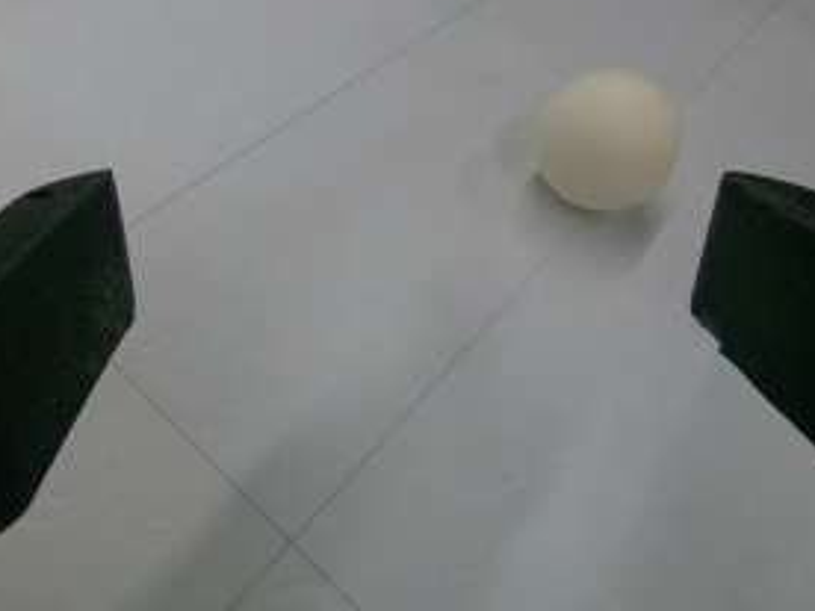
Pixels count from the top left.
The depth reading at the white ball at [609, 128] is 173 mm.
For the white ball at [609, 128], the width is 38 mm.
